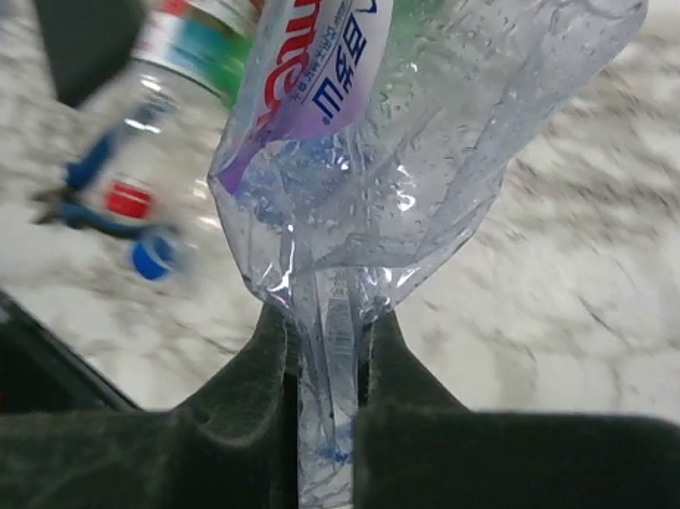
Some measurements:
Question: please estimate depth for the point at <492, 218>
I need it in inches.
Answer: The point at <492, 218> sits about 12.9 in away.

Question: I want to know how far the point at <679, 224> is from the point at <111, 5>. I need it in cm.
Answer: 45.9 cm or so.

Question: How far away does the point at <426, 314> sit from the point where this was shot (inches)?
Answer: Depth: 13.2 in.

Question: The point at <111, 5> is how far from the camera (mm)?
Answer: The depth is 483 mm.

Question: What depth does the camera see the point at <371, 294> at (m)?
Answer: About 0.126 m from the camera.

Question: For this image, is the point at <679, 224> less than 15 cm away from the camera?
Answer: no

